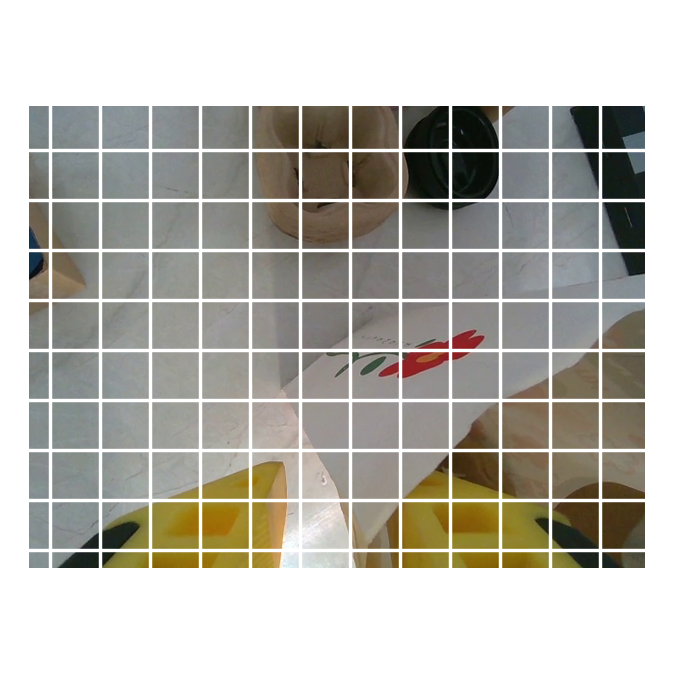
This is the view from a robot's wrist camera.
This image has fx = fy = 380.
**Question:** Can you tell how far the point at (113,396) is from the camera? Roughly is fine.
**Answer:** I'd estimate 12 inches.

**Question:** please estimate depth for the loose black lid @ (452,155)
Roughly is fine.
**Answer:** 14 inches from the camera.

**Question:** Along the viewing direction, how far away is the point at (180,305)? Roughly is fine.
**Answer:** Depth: 12 inches.

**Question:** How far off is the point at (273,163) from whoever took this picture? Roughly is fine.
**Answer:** The point at (273,163) sits about 10 inches away.

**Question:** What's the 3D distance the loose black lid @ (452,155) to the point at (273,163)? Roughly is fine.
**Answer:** Roughly 7 inches.

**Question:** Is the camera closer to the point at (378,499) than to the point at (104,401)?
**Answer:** yes

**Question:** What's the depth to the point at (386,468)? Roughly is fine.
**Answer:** That's 3 inches.

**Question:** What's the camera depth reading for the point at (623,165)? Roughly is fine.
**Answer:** Its depth is about 15 inches.

